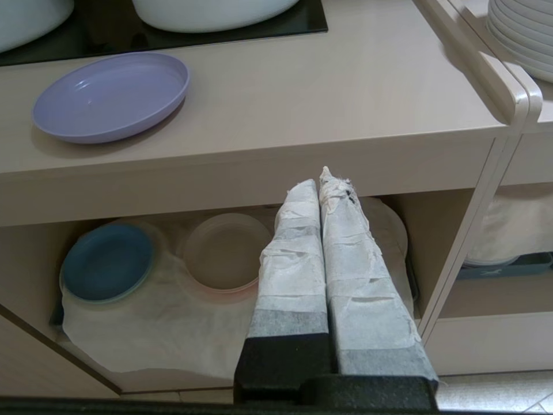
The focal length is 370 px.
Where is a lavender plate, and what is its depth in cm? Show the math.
Position in the image: (116, 97)
Edges: (36, 124), (188, 73)
Size in the image = √((188 - 36)² + (124 - 73)²) = 160 px
Actual size ≈ 19.1 cm
Depth = focal length × actual size / size in the image = 370 × 19.1 / 160 = 44.2 cm
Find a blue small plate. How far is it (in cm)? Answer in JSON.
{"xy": [108, 261], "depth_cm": 83.1}
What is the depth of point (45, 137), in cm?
44.4
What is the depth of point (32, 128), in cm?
46.0
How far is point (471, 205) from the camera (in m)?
0.492
